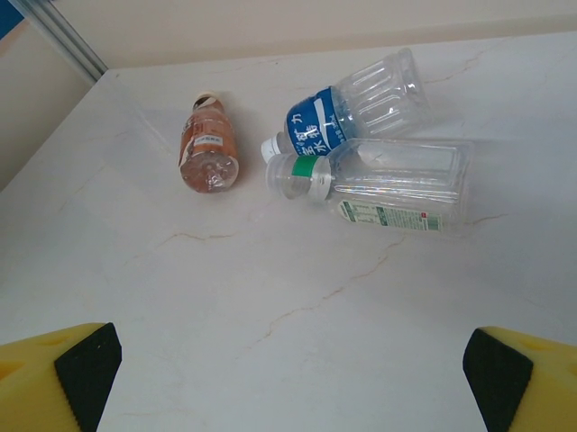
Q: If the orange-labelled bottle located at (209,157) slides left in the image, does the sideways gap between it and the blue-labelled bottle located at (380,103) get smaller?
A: no
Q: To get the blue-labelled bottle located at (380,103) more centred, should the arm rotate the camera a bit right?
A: yes
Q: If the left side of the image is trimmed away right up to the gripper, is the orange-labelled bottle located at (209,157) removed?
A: yes
